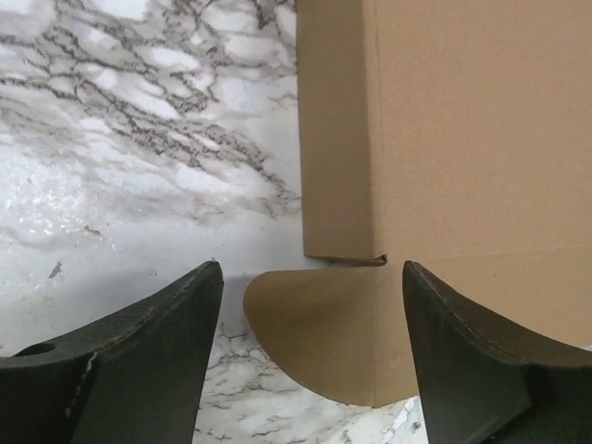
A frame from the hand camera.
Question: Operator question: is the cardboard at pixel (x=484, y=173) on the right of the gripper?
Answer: yes

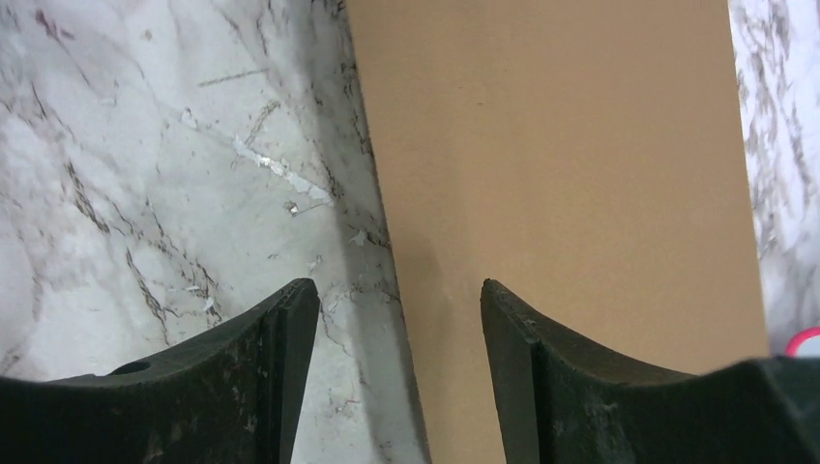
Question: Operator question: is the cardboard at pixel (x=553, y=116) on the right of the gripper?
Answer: yes

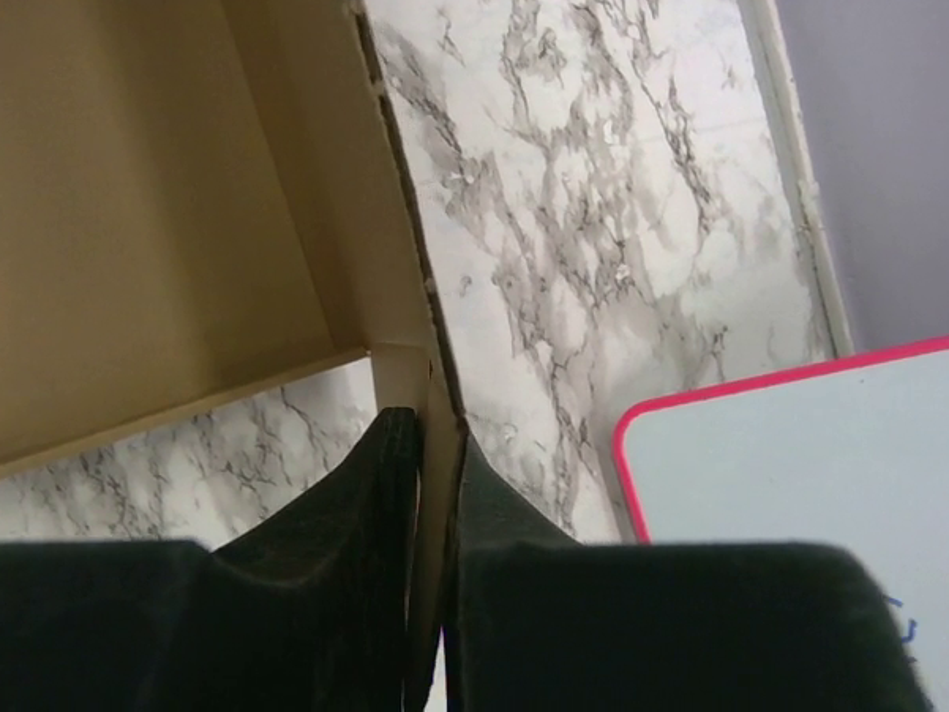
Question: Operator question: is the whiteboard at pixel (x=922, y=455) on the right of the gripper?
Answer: yes

